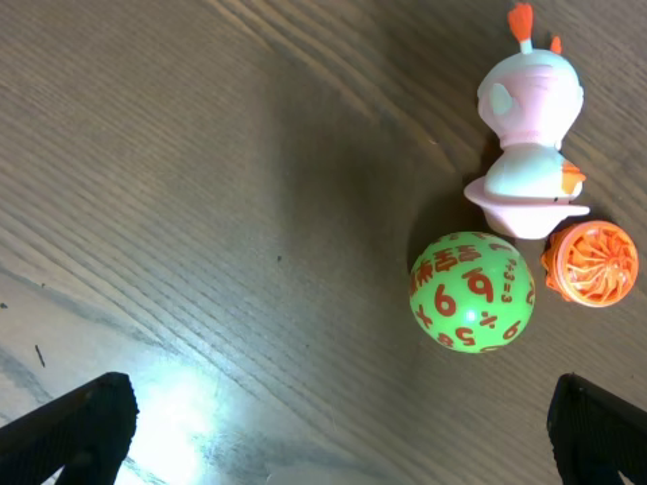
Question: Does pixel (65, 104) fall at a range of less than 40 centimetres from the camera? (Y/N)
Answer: Y

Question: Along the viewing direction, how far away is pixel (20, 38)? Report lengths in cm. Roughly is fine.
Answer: 25 centimetres

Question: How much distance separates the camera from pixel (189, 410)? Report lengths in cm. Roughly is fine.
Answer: 26 centimetres

